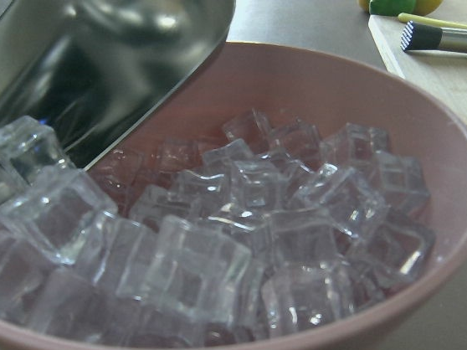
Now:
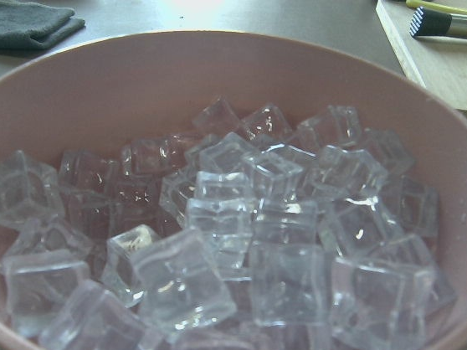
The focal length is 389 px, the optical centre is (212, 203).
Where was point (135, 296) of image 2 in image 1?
hidden
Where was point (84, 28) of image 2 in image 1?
hidden
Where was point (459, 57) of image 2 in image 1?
[451, 70]
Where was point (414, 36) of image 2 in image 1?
[405, 50]
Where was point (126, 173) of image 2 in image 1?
moved
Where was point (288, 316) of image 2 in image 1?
out of view
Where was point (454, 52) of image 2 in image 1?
[446, 65]
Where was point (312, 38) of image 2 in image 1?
hidden
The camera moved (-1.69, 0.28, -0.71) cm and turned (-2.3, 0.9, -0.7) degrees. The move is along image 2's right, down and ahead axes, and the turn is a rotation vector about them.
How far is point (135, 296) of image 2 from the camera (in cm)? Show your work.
In image 1: hidden, so can't triangulate
Depth ≈ 14.0 cm
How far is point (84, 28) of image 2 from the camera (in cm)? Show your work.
In image 1: hidden, so can't triangulate
Depth ≈ 48.2 cm
